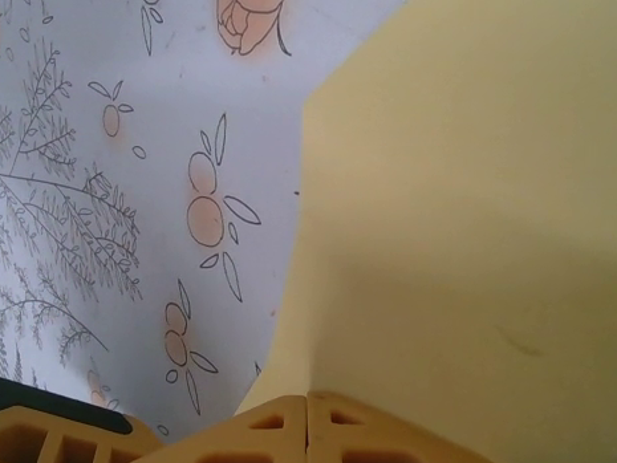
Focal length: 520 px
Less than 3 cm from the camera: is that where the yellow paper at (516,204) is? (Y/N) N
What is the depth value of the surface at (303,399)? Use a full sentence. The range from the camera to the surface at (303,399) is 8.7 cm.
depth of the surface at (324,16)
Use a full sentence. The range from the camera to the surface at (324,16) is 7.9 cm.
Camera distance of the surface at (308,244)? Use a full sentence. From where the picture was taken, the surface at (308,244) is about 8.6 cm away.
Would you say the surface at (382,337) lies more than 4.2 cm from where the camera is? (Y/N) Y
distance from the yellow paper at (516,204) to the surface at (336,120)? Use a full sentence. The direct distance between the yellow paper at (516,204) and the surface at (336,120) works out to 3.1 cm.
